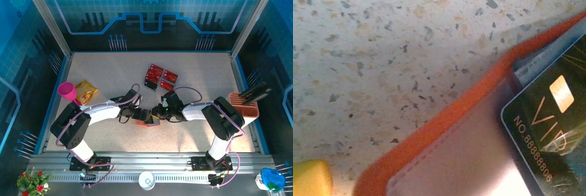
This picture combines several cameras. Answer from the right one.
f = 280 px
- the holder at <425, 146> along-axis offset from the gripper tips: 1 centimeter
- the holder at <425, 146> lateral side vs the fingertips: Left
